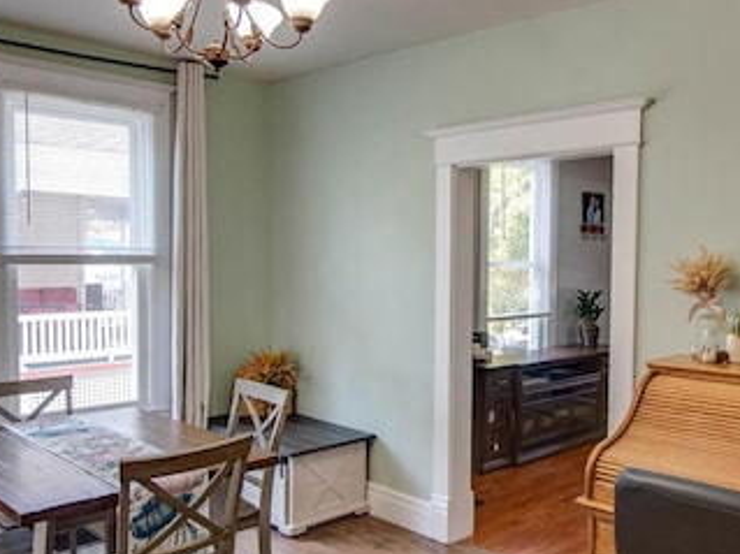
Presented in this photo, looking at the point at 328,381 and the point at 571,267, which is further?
the point at 571,267

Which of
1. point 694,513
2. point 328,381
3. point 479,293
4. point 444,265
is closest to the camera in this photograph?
point 694,513

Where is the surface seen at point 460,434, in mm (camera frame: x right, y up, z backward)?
(495, -853, -3914)

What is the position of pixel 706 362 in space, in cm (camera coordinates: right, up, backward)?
(119, -30, -249)

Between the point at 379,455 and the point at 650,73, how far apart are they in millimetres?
2527

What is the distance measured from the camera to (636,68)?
10.0 ft

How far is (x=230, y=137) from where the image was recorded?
4836mm

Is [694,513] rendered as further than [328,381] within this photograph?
No

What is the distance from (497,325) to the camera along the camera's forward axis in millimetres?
5835

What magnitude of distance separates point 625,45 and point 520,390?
273 cm

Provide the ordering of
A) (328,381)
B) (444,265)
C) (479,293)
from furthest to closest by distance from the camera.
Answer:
(479,293)
(328,381)
(444,265)

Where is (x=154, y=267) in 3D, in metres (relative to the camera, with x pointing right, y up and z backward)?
(-1.23, 0.04, -4.47)

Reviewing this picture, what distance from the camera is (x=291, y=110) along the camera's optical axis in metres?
4.83

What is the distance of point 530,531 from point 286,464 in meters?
1.39

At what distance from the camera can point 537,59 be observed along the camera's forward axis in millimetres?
3456

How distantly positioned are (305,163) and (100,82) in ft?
3.94

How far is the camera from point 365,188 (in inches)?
171

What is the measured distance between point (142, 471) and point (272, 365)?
95.2 inches

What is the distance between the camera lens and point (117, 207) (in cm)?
438

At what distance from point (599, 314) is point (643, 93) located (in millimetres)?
3551

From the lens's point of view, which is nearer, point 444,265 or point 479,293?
point 444,265

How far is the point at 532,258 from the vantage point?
6080 millimetres

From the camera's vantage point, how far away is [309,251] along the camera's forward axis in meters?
4.72
